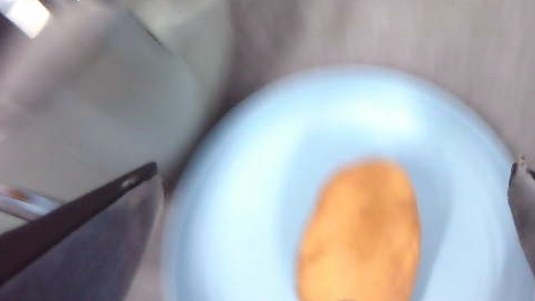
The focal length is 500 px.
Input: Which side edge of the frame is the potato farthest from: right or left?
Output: left
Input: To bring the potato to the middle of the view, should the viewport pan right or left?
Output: right
